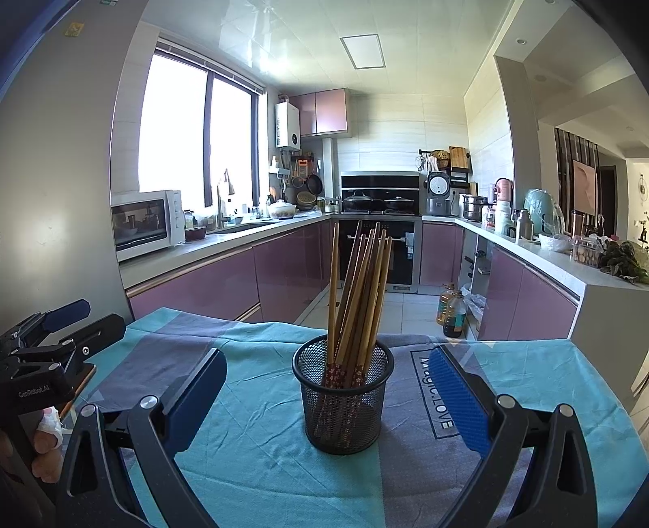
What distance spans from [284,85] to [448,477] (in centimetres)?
292.3

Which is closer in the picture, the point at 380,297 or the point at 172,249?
the point at 380,297

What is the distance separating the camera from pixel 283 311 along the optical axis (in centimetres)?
156.8

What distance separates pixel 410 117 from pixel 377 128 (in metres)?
0.409

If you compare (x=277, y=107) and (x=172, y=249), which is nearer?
(x=172, y=249)

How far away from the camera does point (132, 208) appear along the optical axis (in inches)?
26.17

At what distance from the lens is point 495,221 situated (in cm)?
139.2

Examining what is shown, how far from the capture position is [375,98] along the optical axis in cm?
223.4

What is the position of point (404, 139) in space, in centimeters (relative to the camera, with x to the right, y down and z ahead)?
(85.4, -157.3, 232.2)

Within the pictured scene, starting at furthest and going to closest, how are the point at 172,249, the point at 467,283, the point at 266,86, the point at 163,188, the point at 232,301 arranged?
the point at 266,86, the point at 467,283, the point at 163,188, the point at 232,301, the point at 172,249

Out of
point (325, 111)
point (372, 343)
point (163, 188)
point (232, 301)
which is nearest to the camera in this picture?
point (372, 343)

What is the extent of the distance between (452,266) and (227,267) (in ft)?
6.447

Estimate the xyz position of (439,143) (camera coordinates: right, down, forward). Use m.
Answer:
(1.236, -1.508, 2.213)

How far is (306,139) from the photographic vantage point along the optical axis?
2532 millimetres

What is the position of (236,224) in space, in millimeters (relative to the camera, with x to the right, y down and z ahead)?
(-664, -427, 1721)

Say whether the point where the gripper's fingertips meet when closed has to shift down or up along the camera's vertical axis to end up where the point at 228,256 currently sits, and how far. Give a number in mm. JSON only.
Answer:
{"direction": "up", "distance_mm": 143}

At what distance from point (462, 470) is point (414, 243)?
2.201 metres

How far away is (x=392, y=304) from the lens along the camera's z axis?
7.018 ft

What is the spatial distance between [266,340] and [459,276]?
1936mm

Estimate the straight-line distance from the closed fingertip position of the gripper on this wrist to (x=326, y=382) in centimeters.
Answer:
10.0

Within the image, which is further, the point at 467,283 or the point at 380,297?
the point at 467,283

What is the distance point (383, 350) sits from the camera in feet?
0.696

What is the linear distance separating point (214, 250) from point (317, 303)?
142.1cm

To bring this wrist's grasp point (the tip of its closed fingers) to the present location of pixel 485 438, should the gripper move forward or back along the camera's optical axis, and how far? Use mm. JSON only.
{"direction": "back", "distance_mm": 74}

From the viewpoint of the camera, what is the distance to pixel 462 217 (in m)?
1.983

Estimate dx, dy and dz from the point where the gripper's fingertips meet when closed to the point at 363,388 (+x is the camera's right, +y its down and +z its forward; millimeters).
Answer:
(25, 39, 37)

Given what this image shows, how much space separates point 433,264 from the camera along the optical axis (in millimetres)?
2184
